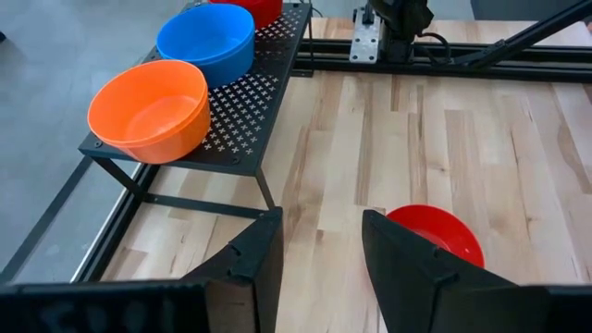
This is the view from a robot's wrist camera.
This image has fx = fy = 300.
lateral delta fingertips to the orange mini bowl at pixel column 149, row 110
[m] 0.185 m left
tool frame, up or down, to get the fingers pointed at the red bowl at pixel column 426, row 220 Down
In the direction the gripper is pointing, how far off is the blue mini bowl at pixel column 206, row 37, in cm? Approx. 34.7 cm
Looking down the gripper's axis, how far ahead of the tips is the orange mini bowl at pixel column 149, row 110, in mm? Approx. 252 mm
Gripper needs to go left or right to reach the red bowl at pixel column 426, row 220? Right
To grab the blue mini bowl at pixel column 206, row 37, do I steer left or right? Left
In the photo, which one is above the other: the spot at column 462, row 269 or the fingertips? The fingertips
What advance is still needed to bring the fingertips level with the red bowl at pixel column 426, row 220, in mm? Approx. 228 mm
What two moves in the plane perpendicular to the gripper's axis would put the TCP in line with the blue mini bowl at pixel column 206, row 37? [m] 0.137 m left, 0.086 m up
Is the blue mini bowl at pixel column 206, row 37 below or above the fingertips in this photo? Above
